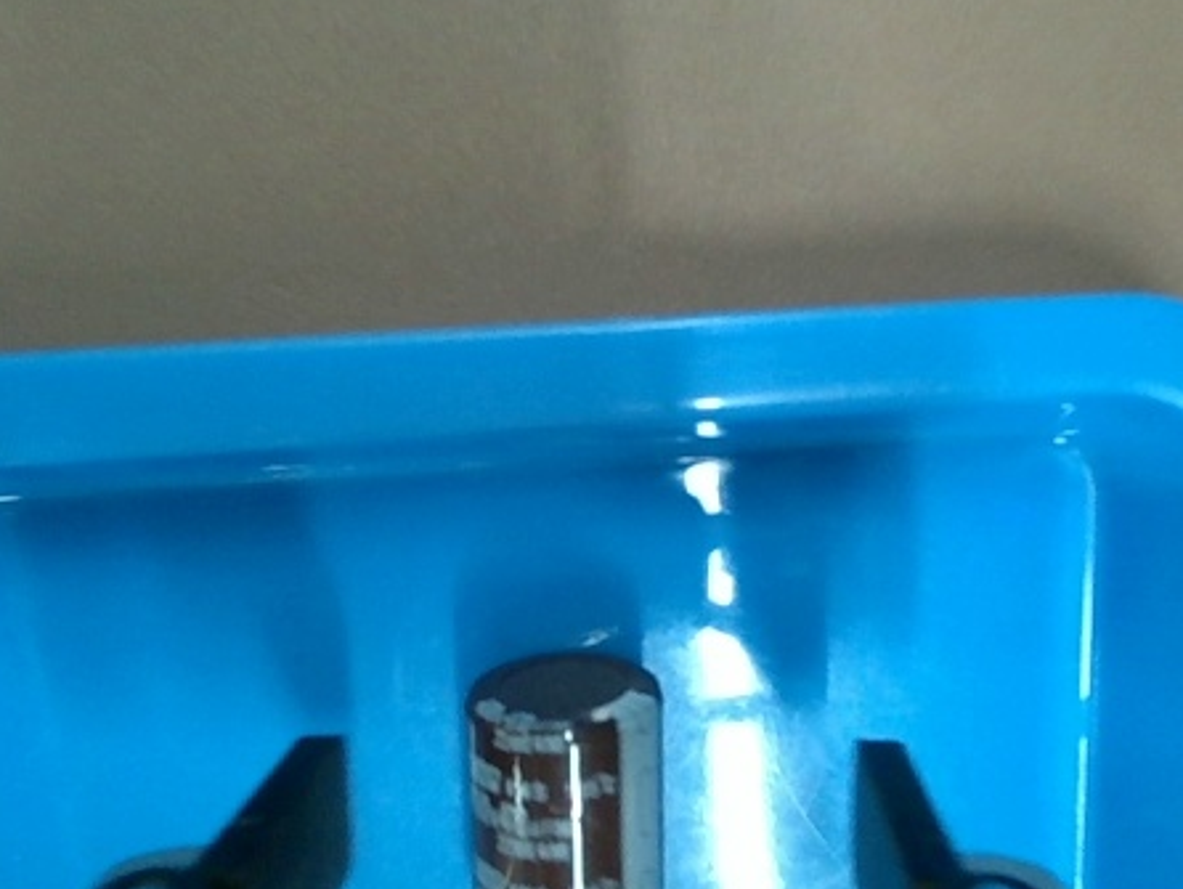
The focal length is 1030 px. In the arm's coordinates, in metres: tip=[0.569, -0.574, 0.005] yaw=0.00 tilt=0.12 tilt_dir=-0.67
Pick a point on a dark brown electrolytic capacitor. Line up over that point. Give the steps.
Dark brown electrolytic capacitor: pixel (563, 831)
Where the gripper would land: (599, 814)
Gap right in the image ≈ -0.006 m
Gap up in the image ≈ 0.009 m
Image right, in the arm's axes = (cos(yaw), sin(yaw)) = (cos(0.00), sin(0.00)) = (1.000, 0.000)
Image up, in the arm's axes = (-sin(yaw), cos(yaw)) = (0.000, 1.000)
Move = gap right · image right + gap up · image up = -0.006 · (1.000, 0.000) + 0.009 · (0.000, 1.000) = (-0.006, 0.009) m
Goal = tip + move = (0.569, -0.574) + (-0.006, 0.009) = (0.563, -0.565) m
Length of the move = √((-0.006)² + 0.009²) = 0.011 m
Lined up before the move (within 0.02 m)? 0.011 < 0.02, so yes
